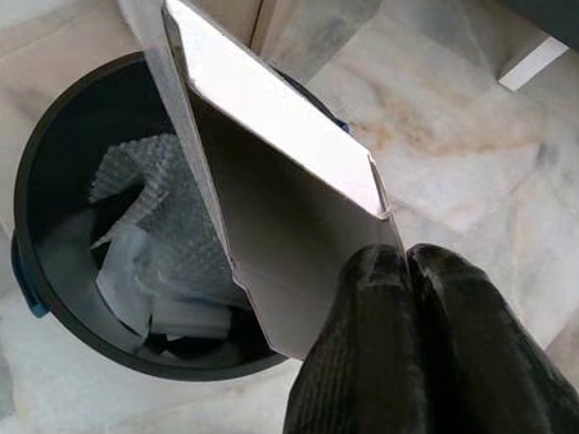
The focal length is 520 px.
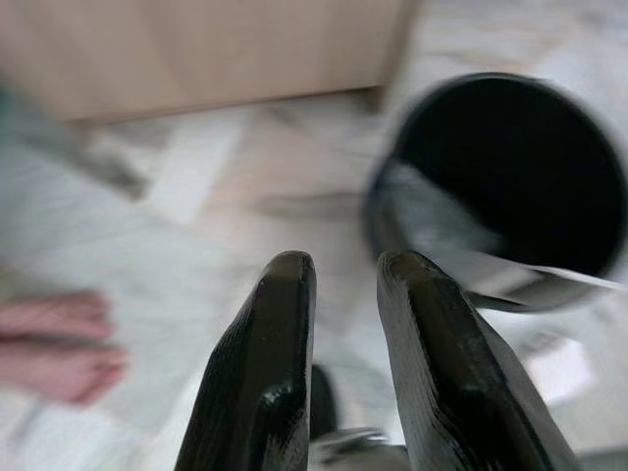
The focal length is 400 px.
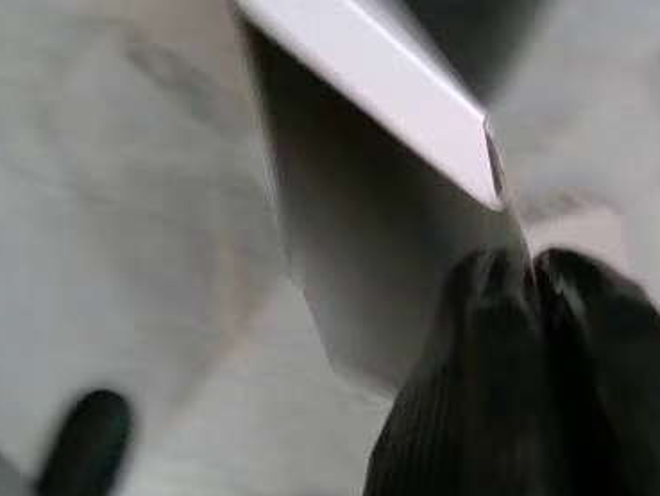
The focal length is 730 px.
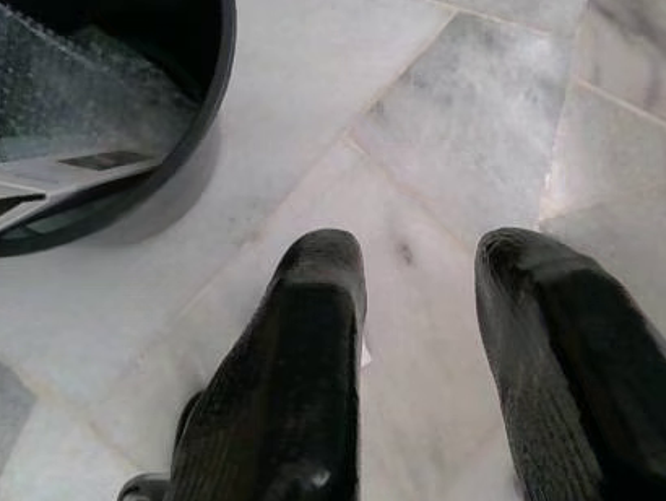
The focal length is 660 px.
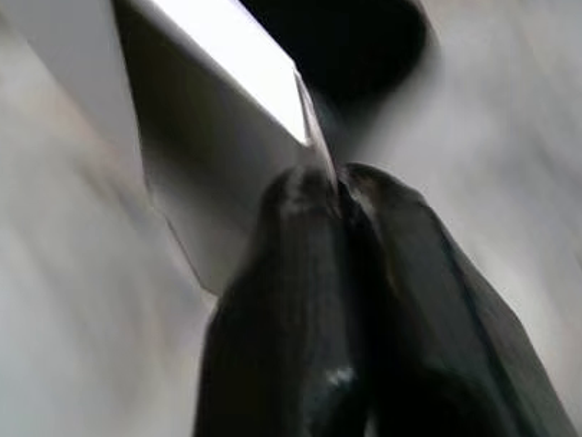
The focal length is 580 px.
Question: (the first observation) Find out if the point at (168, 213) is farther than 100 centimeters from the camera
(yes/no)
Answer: no

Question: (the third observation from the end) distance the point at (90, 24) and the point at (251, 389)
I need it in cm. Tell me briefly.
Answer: Close to 44.5 centimeters.

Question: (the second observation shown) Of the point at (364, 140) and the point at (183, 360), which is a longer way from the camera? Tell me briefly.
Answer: The point at (364, 140) is further away.

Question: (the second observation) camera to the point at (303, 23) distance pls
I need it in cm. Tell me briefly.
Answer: Estimated at 52.7 centimeters.

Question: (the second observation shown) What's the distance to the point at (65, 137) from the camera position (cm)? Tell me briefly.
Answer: 80.9 centimeters from the camera.

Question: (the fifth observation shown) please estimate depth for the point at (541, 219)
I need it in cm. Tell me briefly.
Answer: The depth is 89.4 centimeters.

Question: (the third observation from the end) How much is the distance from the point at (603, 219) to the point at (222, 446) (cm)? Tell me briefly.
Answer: Just about 43.0 centimeters.

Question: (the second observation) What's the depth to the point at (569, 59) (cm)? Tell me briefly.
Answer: Depth: 84.6 centimeters.

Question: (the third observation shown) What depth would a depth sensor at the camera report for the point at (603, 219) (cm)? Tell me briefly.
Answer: It's roughly 71.2 centimeters from the lens.

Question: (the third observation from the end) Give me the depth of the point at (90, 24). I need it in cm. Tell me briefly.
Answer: Roughly 83.4 centimeters.

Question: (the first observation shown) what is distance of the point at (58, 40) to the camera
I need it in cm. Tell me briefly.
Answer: Roughly 72.6 centimeters.

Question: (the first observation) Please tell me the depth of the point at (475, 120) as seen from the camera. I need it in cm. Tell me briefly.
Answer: Close to 84.7 centimeters.

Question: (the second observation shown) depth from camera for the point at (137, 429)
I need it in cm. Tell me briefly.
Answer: Estimated at 61.6 centimeters.

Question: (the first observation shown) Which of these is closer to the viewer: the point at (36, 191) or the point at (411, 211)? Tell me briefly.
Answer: It's the point at (36, 191).

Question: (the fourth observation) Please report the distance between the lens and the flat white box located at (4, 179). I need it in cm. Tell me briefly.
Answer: I'd say 33.4 centimeters.

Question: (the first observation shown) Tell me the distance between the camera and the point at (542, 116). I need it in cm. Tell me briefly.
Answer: Roughly 87.5 centimeters from the viewpoint.

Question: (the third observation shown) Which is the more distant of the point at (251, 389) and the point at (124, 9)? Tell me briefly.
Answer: I think the point at (124, 9).

